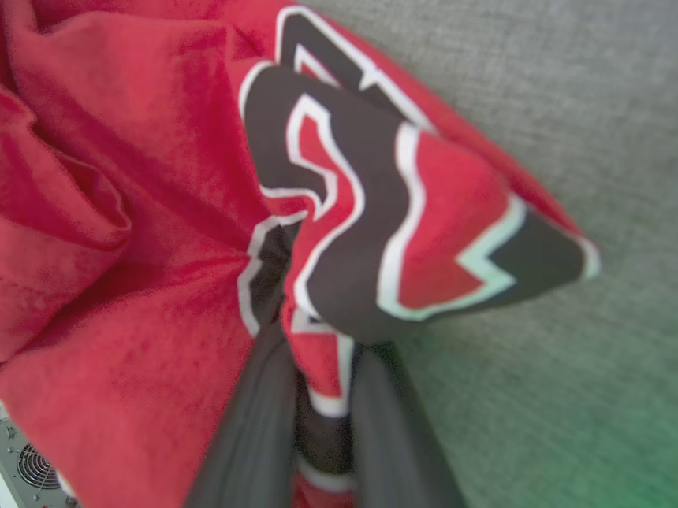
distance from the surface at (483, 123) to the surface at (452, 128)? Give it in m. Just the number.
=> 0.006
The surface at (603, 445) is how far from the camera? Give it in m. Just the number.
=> 0.065
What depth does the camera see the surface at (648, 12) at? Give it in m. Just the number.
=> 0.055
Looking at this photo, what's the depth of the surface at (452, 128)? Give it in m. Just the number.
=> 0.066
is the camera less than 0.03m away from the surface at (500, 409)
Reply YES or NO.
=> NO.
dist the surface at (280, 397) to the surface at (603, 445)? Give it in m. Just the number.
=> 0.054
